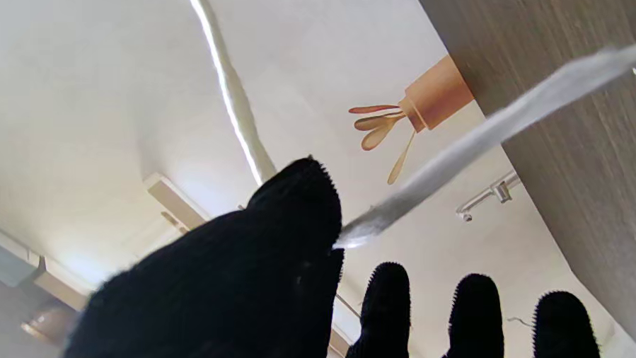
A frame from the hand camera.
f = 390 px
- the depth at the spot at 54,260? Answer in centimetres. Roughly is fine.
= 49
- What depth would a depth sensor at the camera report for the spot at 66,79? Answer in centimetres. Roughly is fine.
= 41
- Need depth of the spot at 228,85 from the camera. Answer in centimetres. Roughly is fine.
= 42
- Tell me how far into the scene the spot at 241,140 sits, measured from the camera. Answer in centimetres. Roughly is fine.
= 44
